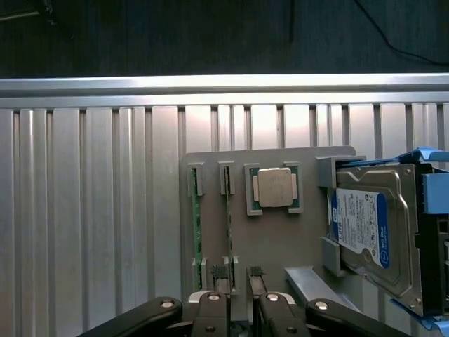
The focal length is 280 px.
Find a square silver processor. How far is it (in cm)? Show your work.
Position in the image: (275, 186)
Edge pixels: (275, 168), (275, 206)
Apparent size = 206 − 168 = 38 px
Real size ≈ 4.3 cm
Depth = focal length × real size / apparent size = 280 × 4.3 / 38 = 31.7 cm
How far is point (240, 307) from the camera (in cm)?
32.0
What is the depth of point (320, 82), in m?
0.336
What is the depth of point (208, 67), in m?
1.177
